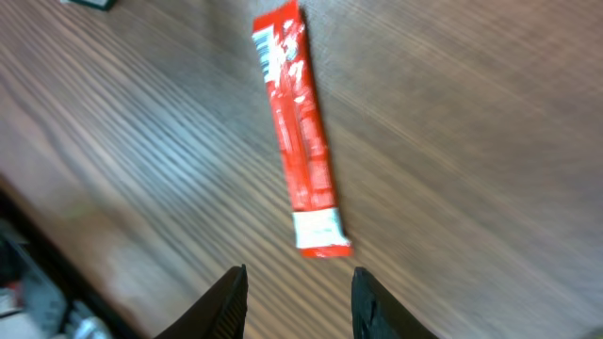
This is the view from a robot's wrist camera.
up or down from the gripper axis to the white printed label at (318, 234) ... down
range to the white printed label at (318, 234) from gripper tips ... 9.9 cm
